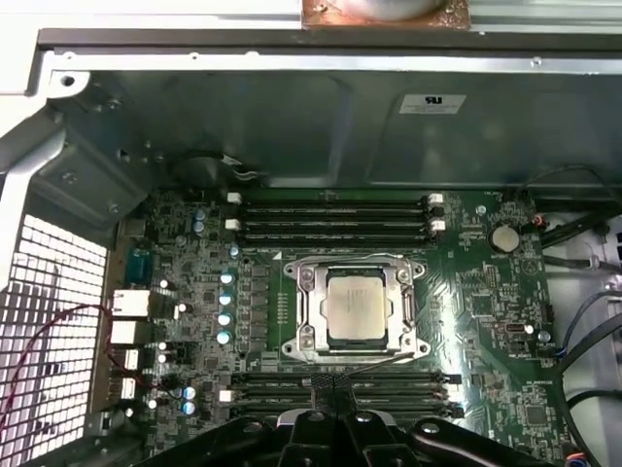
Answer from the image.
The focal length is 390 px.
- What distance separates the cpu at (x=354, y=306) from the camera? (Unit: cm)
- That's 26.8 cm.
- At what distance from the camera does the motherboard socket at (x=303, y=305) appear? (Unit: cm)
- Somewhere near 27.2 cm.
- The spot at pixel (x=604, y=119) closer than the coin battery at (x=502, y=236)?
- yes
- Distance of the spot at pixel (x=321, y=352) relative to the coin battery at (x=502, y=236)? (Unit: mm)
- That's roughly 158 mm.
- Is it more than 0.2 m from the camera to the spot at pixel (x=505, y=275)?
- yes
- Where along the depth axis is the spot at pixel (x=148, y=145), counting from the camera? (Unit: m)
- The camera is 0.229 m from the spot at pixel (x=148, y=145).
